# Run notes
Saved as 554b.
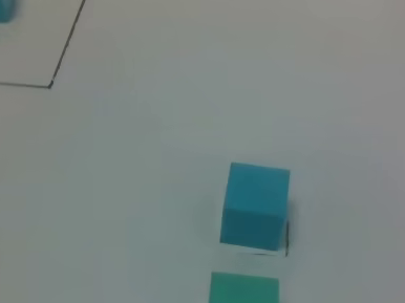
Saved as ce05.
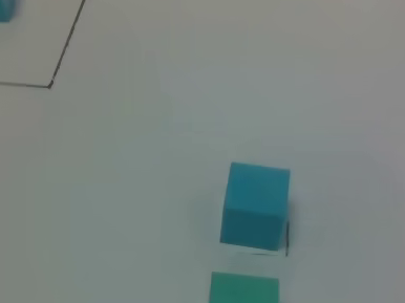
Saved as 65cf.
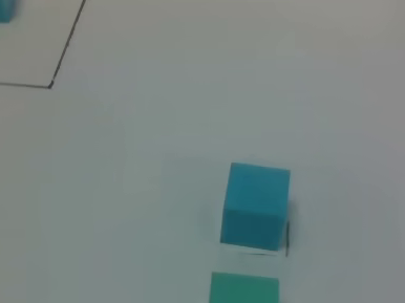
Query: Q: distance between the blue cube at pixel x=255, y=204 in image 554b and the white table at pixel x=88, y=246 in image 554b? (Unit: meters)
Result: They're about 0.12 metres apart.
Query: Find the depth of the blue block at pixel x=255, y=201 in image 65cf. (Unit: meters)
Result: Close to 0.41 metres.
